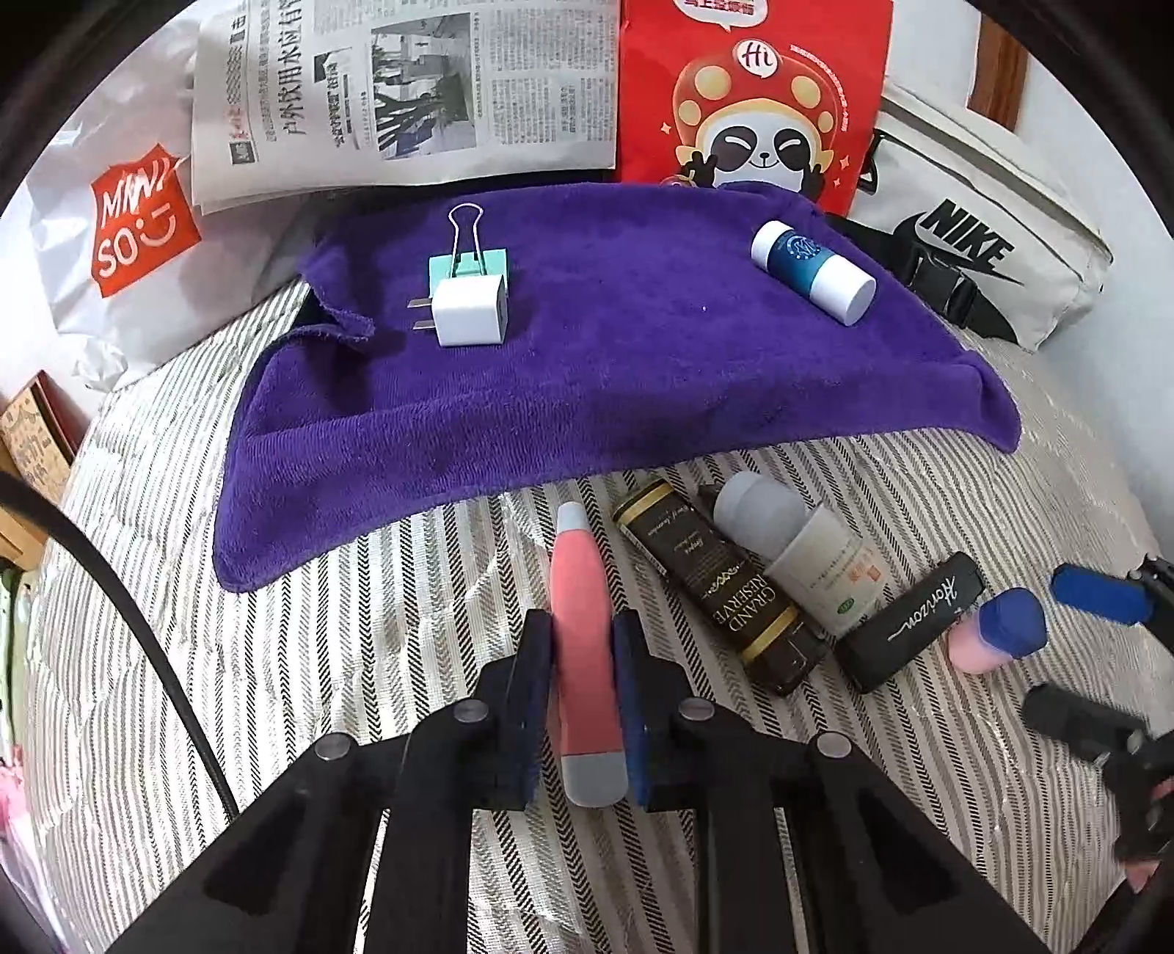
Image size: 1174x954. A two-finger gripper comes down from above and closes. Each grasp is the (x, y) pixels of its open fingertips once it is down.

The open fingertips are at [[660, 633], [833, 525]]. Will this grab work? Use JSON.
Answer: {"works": true}

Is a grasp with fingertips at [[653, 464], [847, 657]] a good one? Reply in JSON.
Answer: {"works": false, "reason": "blocked"}

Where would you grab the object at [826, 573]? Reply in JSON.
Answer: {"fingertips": [[667, 687], [825, 497]]}

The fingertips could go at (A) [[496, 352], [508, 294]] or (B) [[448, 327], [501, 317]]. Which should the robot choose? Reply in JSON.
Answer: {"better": "A", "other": "too_narrow"}

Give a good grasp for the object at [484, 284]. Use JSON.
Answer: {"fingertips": [[415, 335], [535, 312]]}

